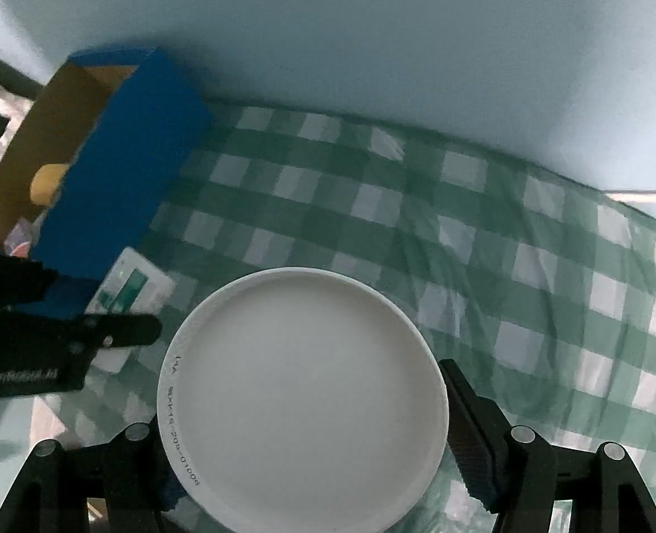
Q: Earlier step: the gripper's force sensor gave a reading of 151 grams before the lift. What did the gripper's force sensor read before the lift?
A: 151 grams
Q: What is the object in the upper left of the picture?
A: It is an open cardboard box that is blue on the outside.
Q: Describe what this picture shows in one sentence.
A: Black robotic gripper fingers are on either side of a round white plate above a green and white checkered tablecloth, with an open blue box to the left.
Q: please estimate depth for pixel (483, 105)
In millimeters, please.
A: 214 mm
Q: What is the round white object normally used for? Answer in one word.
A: Eating
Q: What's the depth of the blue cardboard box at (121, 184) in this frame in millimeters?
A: 258 mm
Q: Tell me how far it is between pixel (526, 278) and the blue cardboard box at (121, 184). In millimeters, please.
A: 337 mm
